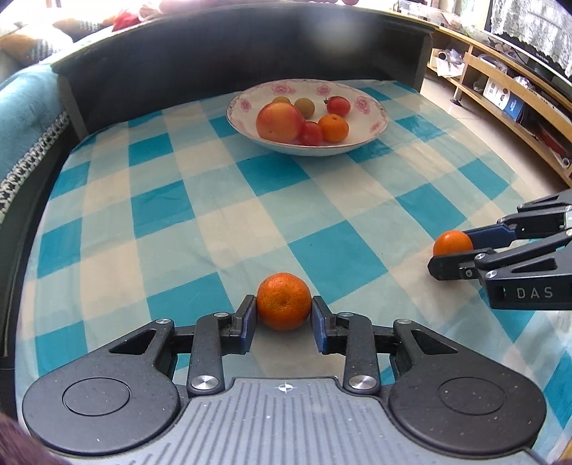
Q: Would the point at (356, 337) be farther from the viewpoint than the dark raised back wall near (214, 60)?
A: No
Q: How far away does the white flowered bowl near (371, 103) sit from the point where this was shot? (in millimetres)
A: 284 mm
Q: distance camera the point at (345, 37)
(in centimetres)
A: 32.6 cm
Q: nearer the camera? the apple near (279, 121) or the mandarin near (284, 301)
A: The mandarin
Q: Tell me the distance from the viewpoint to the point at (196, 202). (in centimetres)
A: 22.2 cm
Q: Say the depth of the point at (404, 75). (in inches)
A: 16.1 in
